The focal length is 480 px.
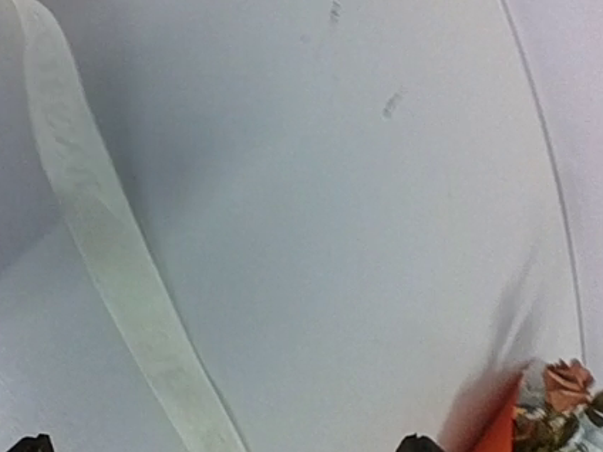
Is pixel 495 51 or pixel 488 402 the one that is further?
pixel 488 402

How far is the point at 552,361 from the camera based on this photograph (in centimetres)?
52.6

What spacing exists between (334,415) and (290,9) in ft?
0.718

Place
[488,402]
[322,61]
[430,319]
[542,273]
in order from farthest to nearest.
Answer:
[542,273] > [488,402] > [430,319] > [322,61]

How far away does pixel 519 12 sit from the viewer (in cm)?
39.9

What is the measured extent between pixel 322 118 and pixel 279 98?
2.8cm

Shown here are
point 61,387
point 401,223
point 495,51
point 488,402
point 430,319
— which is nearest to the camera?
point 61,387

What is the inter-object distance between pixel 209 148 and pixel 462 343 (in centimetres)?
25.8

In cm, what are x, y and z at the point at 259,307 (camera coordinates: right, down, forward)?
(-1.9, 3.8, 22.0)

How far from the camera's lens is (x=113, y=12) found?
0.161 meters

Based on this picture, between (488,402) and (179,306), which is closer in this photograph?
(179,306)

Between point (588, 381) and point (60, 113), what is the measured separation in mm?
406

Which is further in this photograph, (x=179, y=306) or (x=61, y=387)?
(x=179, y=306)

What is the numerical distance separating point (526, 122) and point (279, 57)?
28.9cm

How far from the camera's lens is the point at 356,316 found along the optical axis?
26.6 centimetres

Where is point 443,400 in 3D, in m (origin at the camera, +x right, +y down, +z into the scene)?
(0.111, 0.132, 0.346)

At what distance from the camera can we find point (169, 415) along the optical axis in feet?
0.634

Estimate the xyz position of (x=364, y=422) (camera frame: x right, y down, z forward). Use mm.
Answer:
(42, 122, 284)

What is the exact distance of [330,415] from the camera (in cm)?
26.2

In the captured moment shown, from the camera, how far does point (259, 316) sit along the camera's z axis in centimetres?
22.1

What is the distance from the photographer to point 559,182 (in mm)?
500

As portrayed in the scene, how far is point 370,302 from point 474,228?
12.4 centimetres

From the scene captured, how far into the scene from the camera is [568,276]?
52.6 cm
